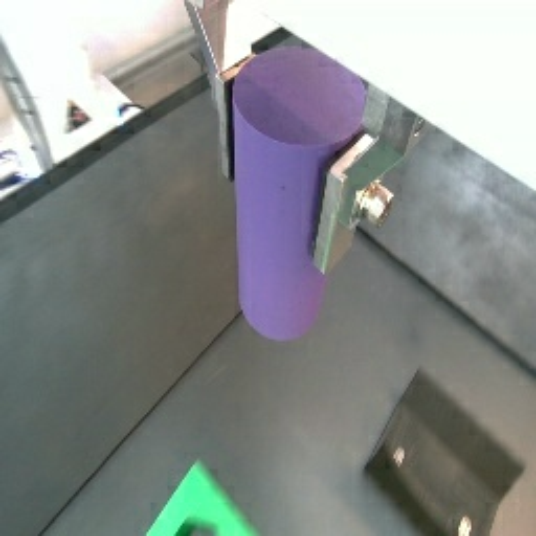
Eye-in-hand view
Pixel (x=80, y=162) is 16.5cm above the table.
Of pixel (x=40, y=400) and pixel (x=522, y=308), pixel (x=522, y=308) is lower.
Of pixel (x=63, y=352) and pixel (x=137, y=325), pixel (x=63, y=352) is higher.
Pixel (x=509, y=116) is 35.4cm above the table.
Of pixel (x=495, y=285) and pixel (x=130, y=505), pixel (x=130, y=505) is lower.
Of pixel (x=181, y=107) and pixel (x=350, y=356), pixel (x=350, y=356) is lower.
